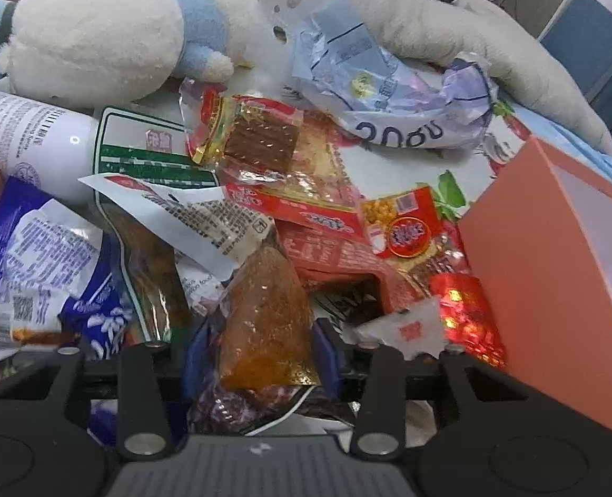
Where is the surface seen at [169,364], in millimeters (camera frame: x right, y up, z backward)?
(-35, -31, -95)

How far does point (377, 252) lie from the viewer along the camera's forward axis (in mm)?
294

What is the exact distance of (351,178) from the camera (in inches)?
13.18

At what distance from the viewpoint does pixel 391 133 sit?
35.5 cm

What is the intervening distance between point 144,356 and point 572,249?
0.870ft

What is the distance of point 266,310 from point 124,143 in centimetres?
14.0

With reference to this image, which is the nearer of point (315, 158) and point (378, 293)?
point (378, 293)

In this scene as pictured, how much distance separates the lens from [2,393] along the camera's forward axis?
6.4 centimetres

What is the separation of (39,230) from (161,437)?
177mm

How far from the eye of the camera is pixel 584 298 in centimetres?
21.1

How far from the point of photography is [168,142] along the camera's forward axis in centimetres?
24.0

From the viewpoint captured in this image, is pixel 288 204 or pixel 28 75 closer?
pixel 28 75

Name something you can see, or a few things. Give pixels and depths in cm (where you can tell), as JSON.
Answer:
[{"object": "blue wrapper", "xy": [37, 267], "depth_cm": 16.9}, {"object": "plush toy", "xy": [106, 36], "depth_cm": 19.7}, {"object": "amber clear pouch", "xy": [264, 321]}, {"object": "crumpled plastic bag", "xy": [390, 83], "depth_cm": 39.1}]

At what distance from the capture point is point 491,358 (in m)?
0.261

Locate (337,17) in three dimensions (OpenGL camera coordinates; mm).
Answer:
(38, 239, -359)

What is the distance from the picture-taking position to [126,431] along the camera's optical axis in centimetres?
6.0

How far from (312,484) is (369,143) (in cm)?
35.8

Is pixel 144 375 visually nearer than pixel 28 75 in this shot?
Yes
